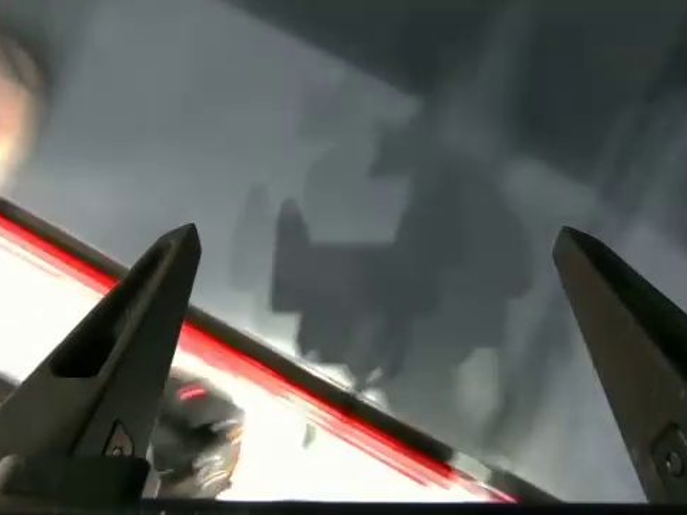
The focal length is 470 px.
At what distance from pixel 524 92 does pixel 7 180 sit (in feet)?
0.82

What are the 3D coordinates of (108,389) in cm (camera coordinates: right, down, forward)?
(-3.7, 2.1, 7.3)

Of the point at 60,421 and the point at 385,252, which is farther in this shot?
the point at 385,252

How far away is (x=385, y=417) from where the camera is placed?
0.686ft

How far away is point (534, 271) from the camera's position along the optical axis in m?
0.21

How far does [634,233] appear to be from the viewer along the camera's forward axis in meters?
0.21

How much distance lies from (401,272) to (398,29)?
4.51 inches

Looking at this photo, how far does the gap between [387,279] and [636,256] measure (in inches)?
4.41

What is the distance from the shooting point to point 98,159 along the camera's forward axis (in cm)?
22.4

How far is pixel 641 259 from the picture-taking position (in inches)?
8.22

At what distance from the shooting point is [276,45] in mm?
222

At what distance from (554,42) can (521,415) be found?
0.560 feet

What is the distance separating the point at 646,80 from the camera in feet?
0.70

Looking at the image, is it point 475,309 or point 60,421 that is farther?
point 475,309

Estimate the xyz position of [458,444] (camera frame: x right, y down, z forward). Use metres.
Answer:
(0.051, 0.083, 0.206)

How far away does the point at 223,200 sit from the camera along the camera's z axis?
8.62 inches

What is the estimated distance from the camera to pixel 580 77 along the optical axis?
21.4 centimetres

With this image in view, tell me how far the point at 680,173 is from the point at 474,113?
96mm

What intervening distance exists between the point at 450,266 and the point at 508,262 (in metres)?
0.03

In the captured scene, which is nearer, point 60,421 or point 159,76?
point 60,421

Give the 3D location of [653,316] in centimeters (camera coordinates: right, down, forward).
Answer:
(5.9, 1.1, 8.9)
